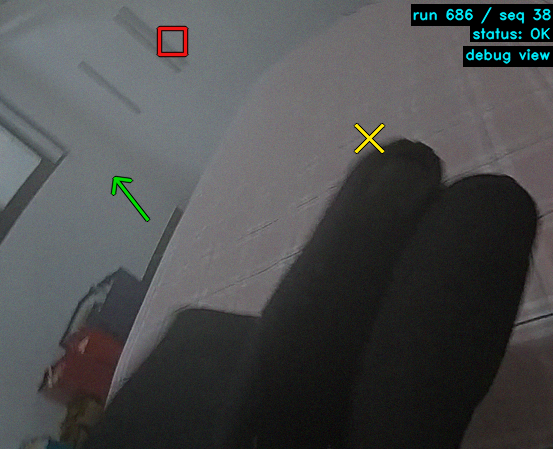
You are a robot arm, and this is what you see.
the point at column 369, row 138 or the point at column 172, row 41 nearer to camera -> point at column 369, row 138
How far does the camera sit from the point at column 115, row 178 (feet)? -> 9
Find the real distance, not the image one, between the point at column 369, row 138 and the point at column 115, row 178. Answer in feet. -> 8
